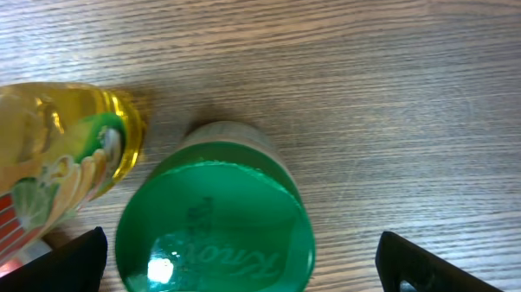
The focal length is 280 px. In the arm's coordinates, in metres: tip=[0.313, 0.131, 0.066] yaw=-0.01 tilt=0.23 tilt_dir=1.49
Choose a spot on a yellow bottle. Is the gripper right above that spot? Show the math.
Yellow bottle: pixel (56, 132)
Where the gripper would land: (240, 244)
Offset right in the picture ~ -0.061 m
Offset up in the picture ~ 0.037 m
Picture right, in the arm's axes = (cos(yaw), sin(yaw)) = (cos(-0.01), sin(-0.01)) = (1.000, -0.010)
Picture up, in the arm's axes = (-sin(yaw), cos(yaw)) = (0.010, 1.000)
Move = offset right * picture right + offset up * picture up = -0.061 * (1.000, -0.010) + 0.037 * (0.010, 1.000) = (-0.061, 0.038) m
New position = tip + move = (0.313, 0.131) + (-0.061, 0.038) = (0.252, 0.169) m
Length of the move = sqrt((-0.061)**2 + 0.038**2) = 0.072 m
Lined up (within 0.02 m)? 0.072 >= 0.02, so no
